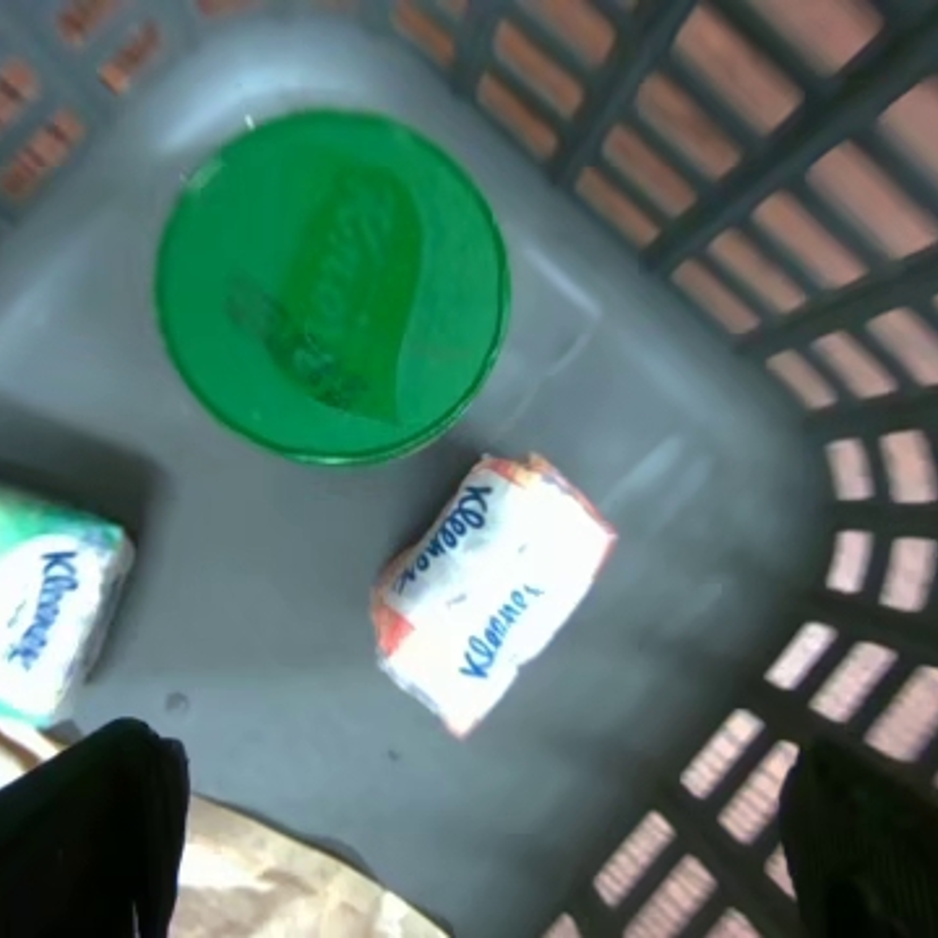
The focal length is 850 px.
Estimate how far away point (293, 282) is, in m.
0.156
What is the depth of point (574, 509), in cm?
17.3
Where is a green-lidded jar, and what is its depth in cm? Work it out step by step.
Position in the image: (334, 282)
Edges: (157, 287), (509, 287)
Apparent span = 509 - 157 = 352 px
True span: about 6.4 cm
Depth = focal length * true span / apparent span = 850 * 6.4 / 352 = 15.5 cm
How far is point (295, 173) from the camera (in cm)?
15.4
